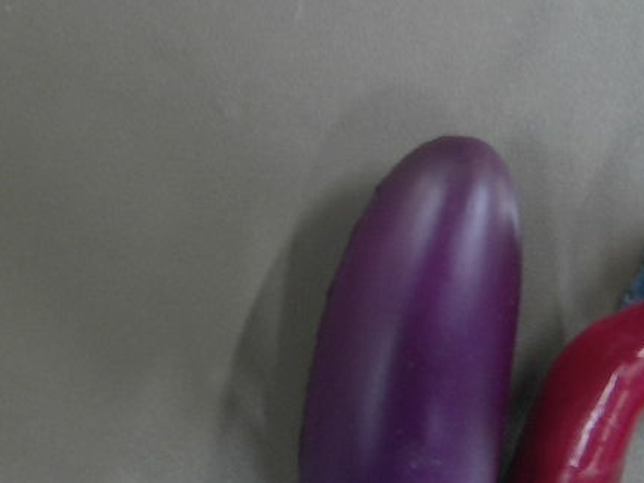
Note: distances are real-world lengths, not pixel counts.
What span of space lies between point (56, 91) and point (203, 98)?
0.031 metres

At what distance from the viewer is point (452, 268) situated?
135 millimetres

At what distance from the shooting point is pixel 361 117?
16.1 centimetres

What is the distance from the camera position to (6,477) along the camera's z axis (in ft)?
0.523

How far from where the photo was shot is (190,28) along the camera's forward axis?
15.2 centimetres

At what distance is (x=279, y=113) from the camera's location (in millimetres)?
158

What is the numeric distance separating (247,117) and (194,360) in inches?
2.27

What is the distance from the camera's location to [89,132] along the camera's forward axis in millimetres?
152

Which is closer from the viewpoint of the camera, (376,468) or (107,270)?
(376,468)

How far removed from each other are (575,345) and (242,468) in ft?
0.271

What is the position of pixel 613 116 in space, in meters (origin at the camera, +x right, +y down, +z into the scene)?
(0.074, -0.032, 0.171)

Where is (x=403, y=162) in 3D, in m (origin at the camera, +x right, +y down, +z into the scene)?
(0.018, -0.018, 0.151)

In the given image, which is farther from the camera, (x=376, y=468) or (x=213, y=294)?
(x=213, y=294)

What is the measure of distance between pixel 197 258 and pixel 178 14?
0.055m

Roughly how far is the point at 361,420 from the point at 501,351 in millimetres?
32

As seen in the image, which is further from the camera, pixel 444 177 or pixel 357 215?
pixel 357 215

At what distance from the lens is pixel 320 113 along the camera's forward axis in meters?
0.159

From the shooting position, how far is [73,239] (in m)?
0.154

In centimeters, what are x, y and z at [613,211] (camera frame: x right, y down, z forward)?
(7.5, -0.8, 17.5)

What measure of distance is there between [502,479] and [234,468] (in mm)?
67

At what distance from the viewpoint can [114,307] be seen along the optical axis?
0.158m
